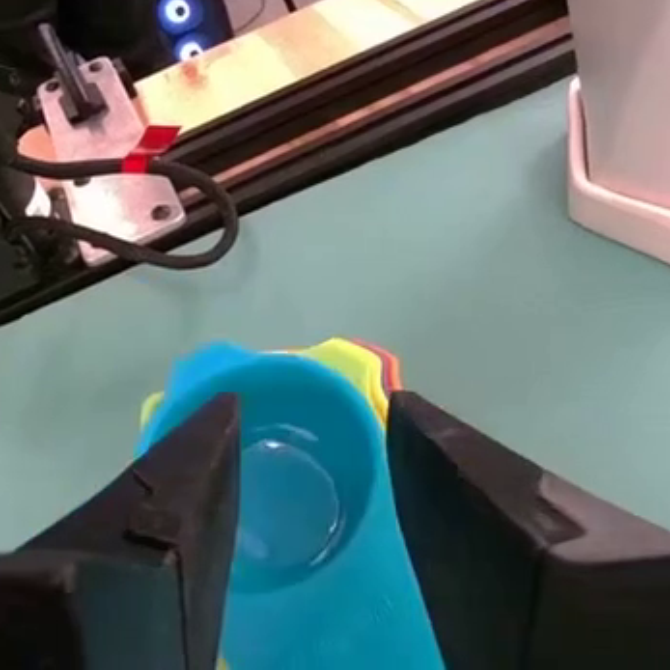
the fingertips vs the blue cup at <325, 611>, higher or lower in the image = higher
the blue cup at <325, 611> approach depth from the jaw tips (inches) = 0.2
